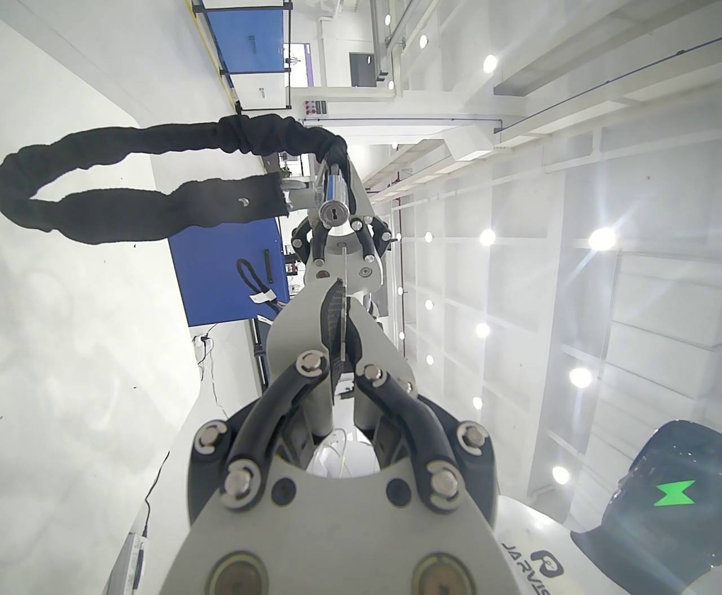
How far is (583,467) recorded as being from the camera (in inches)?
112.42

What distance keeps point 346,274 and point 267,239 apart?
0.928 metres

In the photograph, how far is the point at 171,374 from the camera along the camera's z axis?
0.511 m

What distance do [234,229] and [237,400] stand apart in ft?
8.321

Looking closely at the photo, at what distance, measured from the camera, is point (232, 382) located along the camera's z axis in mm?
2936

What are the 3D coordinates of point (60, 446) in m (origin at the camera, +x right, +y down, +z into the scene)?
(-0.292, 0.148, 0.250)

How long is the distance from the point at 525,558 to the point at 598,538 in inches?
6.58

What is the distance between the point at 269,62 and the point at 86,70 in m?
3.200

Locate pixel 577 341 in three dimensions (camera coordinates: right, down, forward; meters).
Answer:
(2.592, 0.435, 2.891)

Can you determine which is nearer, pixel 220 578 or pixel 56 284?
pixel 220 578

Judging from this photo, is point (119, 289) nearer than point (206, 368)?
Yes

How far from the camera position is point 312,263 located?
0.230 metres

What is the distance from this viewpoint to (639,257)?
7.469ft

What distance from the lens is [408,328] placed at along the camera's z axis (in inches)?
243.28

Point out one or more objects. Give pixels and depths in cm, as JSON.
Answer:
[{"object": "key", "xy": [342, 264], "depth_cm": 23.4}]

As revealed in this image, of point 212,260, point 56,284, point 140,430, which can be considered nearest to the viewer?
point 56,284

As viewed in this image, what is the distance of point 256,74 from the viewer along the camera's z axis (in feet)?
11.906

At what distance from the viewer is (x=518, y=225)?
3.326 meters
